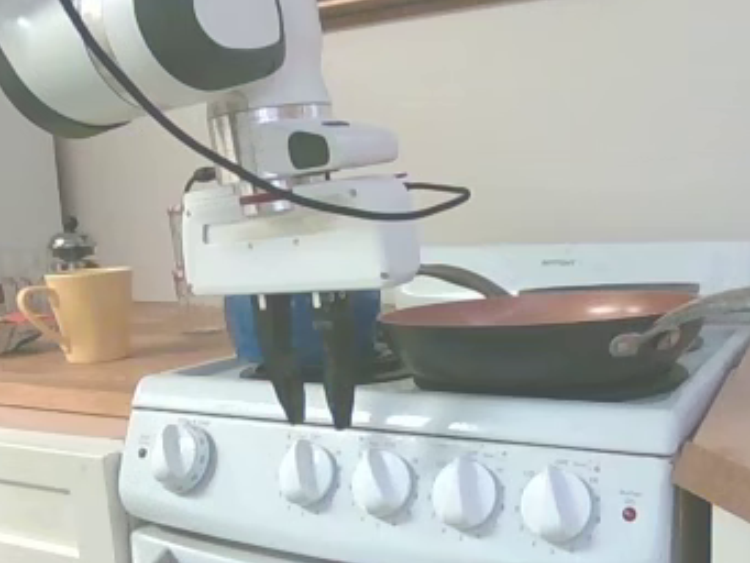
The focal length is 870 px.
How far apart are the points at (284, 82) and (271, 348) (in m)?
0.191
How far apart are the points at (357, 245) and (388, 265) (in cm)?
2.7
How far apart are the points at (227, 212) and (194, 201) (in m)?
0.035
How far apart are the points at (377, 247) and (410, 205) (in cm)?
4.2
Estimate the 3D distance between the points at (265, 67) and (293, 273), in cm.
14.1
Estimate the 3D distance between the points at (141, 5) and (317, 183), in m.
0.149
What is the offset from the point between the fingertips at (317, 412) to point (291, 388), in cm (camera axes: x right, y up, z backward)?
-2.0, 1.7, -0.5
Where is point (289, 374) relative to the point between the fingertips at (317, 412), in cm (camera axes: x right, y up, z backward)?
-2.1, 2.7, -0.3
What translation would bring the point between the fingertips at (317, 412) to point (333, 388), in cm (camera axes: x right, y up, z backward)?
1.4, 2.0, 2.8
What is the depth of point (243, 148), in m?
0.571
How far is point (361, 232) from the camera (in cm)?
55.8
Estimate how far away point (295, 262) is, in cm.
59.7
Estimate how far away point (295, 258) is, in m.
0.596
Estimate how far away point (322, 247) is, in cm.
58.1
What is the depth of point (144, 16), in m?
0.471
